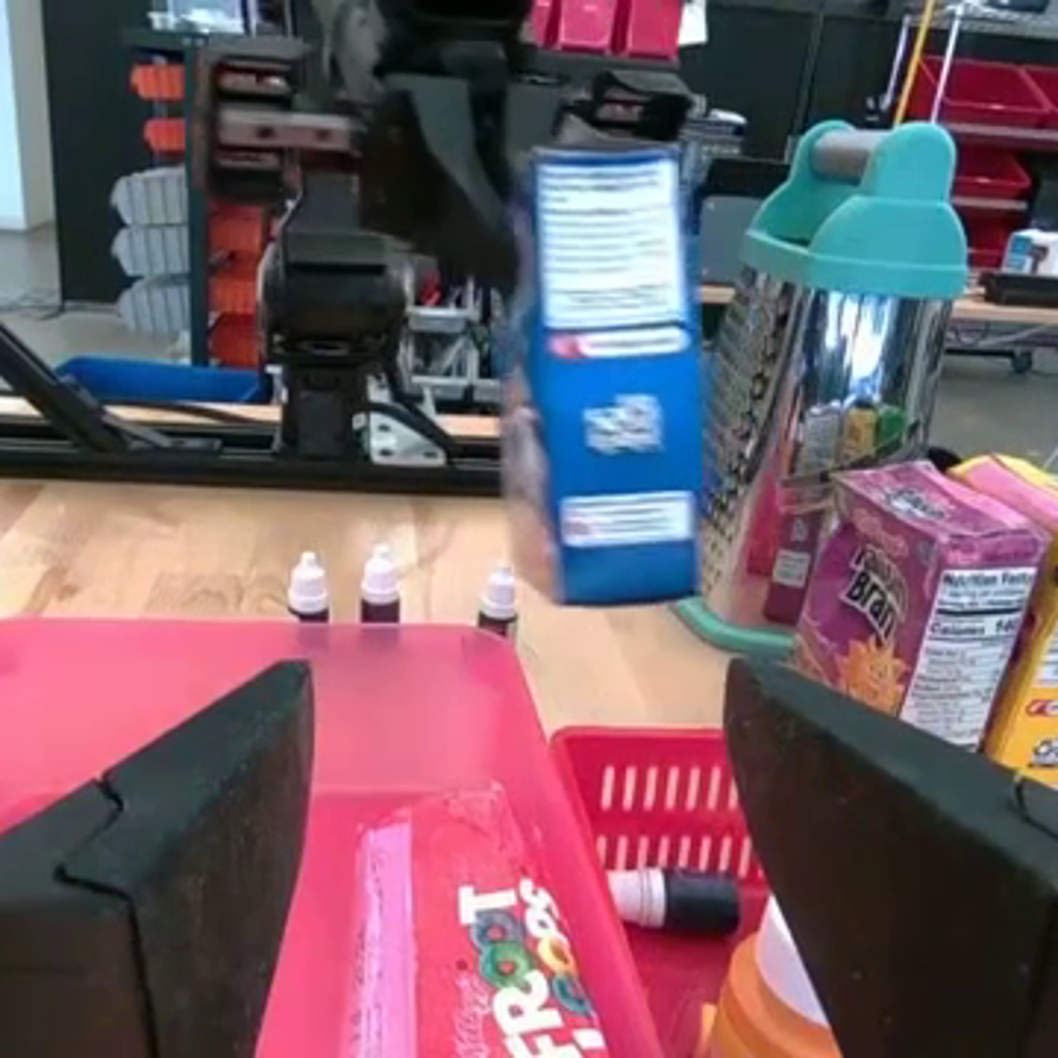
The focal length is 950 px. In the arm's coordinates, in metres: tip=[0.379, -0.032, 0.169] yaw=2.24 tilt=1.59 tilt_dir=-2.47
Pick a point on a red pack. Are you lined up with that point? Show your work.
Red pack: pixel (468, 985)
Going straight down, the gripper lands at: (487, 985)
Offset right in the picture ≈ -0.002 m
Offset up in the picture ≈ 0.000 m
Picture right, in the arm's axes = (cos(yaw), sin(yaw)) = (cos(2.24), sin(2.24)) = (-0.620, 0.784)
Picture up, in the arm's axes = (-sin(yaw), cos(yaw)) = (-0.784, -0.620)
Move = offset right × picture right + offset up × picture up = -0.002 × (-0.620, 0.784) + 0.000 × (-0.784, -0.620) = (0.001, -0.002) m
New position = tip + move = (0.379, -0.032) + (0.001, -0.002) = (0.380, -0.034) m
Distance to move = √(0.001² + (-0.002)²) = 0.002 m
Lined up (within 0.02 m)? 0.002 < 0.02, so yes
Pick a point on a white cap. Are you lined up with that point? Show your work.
White cap: pixel (377, 574)
Going straight down, the gripper lands at: (487, 985)
Offset right in the picture ≈ -0.028 m
Offset up in the picture ≈ 0.308 m
Picture right, in the arm's axes = (cos(yaw), sin(yaw)) = (cos(2.24), sin(2.24)) = (-0.620, 0.784)
Picture up, in the arm's axes = (-sin(yaw), cos(yaw)) = (-0.784, -0.620)
Move = offset right × picture right + offset up × picture up = -0.028 × (-0.620, 0.784) + 0.308 × (-0.784, -0.620) = (-0.224, -0.213) m
New position = tip + move = (0.379, -0.032) + (-0.224, -0.213) = (0.155, -0.245) m
Distance to move = √((-0.224)² + (-0.213)²) = 0.309 m
Lined up (within 0.02 m)? 0.309 ≥ 0.02, so no
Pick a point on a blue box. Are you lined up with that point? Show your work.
Blue box: pixel (606, 480)
Going straight down, the gripper lands at: (487, 985)
Offset right in the picture ≈ 0.037 m
Offset up in the picture ≈ 0.145 m
Picture right, in the arm's axes = (cos(yaw), sin(yaw)) = (cos(2.24), sin(2.24)) = (-0.620, 0.784)
Picture up, in the arm's axes = (-sin(yaw), cos(yaw)) = (-0.784, -0.620)
Move = offset right × picture right + offset up × picture up = 0.037 × (-0.620, 0.784) + 0.145 × (-0.784, -0.620) = (-0.137, -0.061) m
New position = tip + move = (0.379, -0.032) + (-0.137, -0.061) = (0.242, -0.093) m
Distance to move = √((-0.137)² + (-0.061)²) = 0.150 m
Lined up (within 0.02 m)? 0.150 ≥ 0.02, so no
